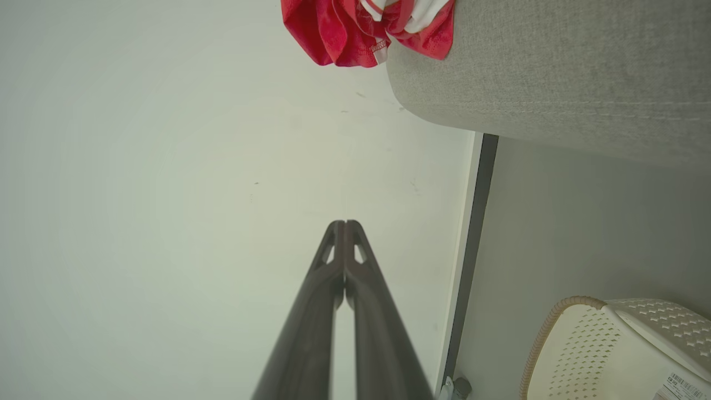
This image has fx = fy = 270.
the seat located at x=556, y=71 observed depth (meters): 0.15
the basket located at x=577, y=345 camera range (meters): 0.40
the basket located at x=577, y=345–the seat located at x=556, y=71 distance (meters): 0.44
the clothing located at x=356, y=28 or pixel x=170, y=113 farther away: pixel x=170, y=113
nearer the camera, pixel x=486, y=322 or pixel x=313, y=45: pixel x=313, y=45
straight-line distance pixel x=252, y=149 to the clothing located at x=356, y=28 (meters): 0.45
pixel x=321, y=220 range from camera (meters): 0.69
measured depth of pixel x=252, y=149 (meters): 0.60
